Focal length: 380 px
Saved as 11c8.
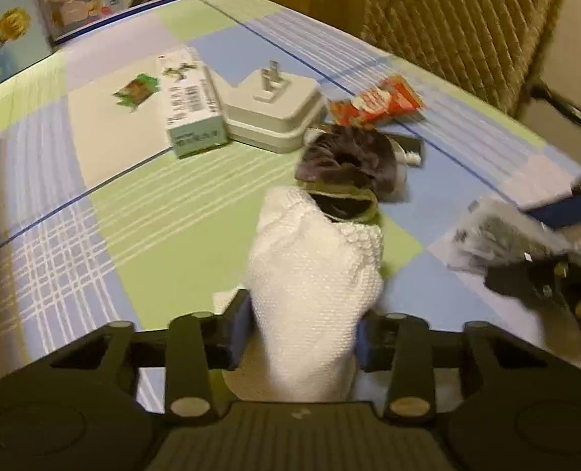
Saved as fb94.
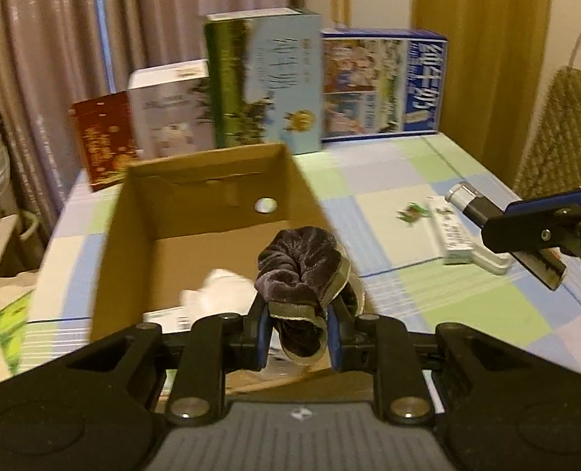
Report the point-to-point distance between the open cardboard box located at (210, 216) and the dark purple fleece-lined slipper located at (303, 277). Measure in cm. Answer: Around 39.9 cm.
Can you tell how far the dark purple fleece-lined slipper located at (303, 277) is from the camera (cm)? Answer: The camera is 14.0 cm from the dark purple fleece-lined slipper located at (303, 277).
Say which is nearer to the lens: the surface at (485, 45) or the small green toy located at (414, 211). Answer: The small green toy located at (414, 211) is closer to the camera.
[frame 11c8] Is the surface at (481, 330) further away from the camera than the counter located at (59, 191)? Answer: nope
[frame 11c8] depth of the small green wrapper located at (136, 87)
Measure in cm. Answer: That's 29.8 cm.
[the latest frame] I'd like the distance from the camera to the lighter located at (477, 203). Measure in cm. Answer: I'd estimate 18.0 cm.
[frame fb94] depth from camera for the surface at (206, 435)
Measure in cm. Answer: Close to 5.5 cm.
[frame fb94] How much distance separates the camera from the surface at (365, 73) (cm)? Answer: That's 67.7 cm.
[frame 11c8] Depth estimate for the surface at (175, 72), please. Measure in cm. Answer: 28.2 cm.
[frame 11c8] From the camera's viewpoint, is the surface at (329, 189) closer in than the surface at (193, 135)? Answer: yep
